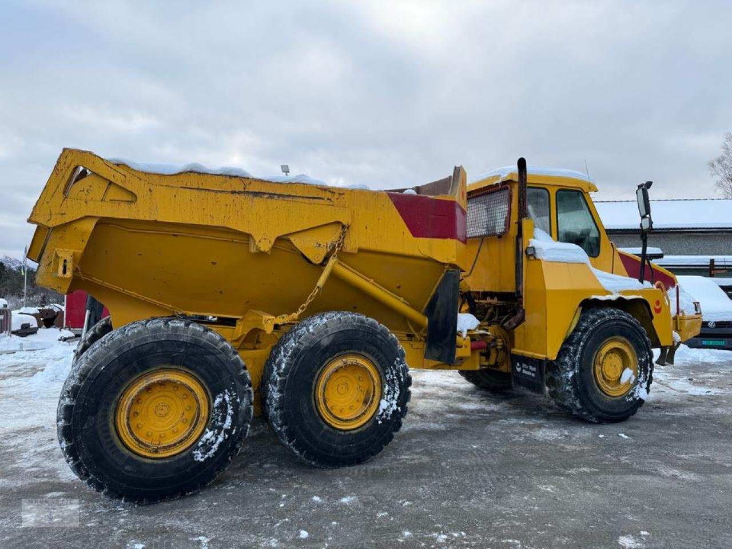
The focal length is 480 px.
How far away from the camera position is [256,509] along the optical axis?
309cm

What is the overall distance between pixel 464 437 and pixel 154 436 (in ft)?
9.20

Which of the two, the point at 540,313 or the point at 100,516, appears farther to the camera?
the point at 540,313

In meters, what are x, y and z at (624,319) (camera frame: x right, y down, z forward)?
(2.77, 0.48, 5.14)

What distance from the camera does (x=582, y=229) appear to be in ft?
18.4

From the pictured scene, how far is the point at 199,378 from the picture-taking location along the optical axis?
3.29 m

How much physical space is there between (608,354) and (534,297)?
104 centimetres

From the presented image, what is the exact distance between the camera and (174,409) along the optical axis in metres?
3.29

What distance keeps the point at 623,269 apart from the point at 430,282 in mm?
2868

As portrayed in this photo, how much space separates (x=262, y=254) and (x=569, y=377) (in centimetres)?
332

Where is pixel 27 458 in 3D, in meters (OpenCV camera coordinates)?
(-2.83, 1.54, 4.01)

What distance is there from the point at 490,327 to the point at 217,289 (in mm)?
3129

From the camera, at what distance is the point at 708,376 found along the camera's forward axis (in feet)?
26.9

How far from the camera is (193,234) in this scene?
3.53 m

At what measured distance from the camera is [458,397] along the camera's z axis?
6.50 m

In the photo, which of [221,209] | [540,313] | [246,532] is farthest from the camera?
[540,313]

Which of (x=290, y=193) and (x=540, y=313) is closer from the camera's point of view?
(x=290, y=193)

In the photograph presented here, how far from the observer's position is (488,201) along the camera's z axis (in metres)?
5.73

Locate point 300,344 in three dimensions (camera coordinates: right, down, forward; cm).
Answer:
(-49, 52, 358)

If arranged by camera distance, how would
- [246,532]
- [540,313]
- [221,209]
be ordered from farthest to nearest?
[540,313], [221,209], [246,532]

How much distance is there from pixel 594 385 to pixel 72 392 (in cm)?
466

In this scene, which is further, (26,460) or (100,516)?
(26,460)

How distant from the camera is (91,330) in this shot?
4.64 metres
